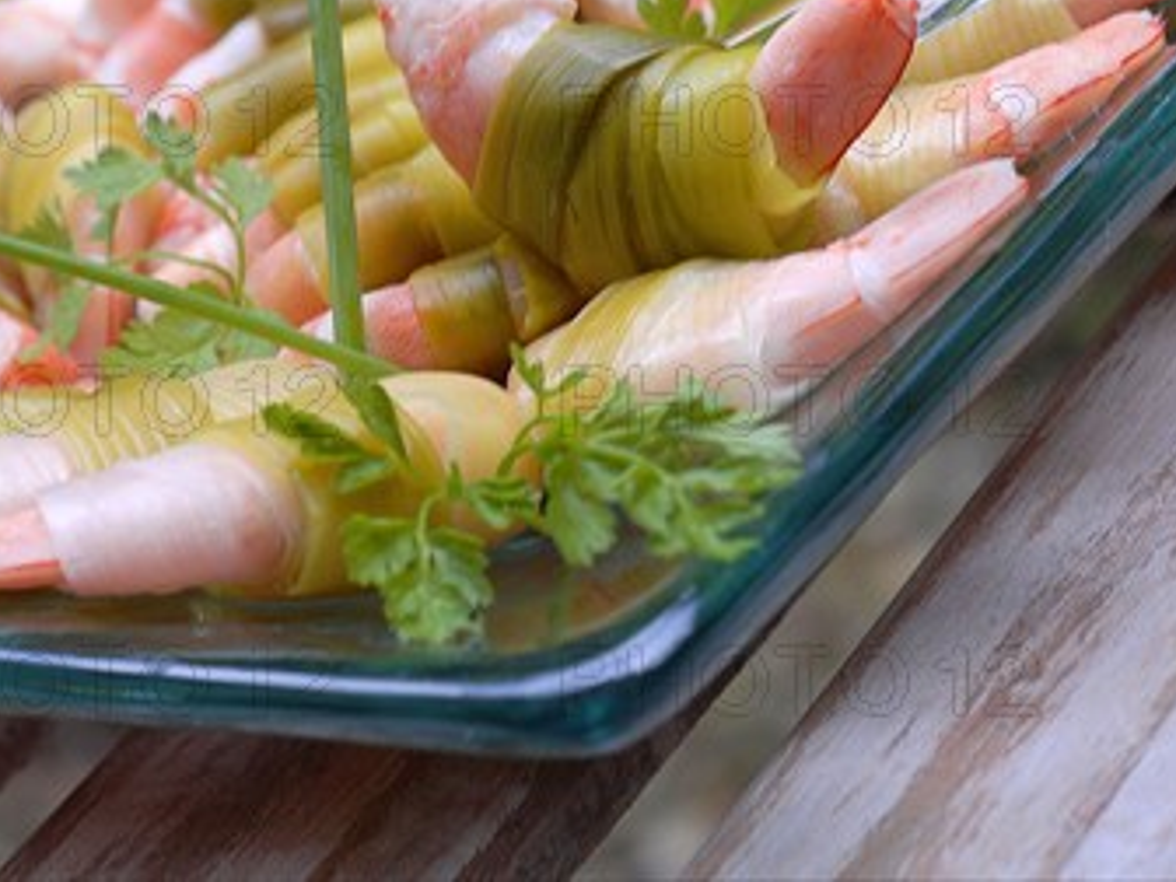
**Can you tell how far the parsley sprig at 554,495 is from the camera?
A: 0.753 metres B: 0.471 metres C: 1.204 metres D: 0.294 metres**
B

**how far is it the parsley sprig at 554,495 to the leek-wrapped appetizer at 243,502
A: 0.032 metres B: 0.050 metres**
A

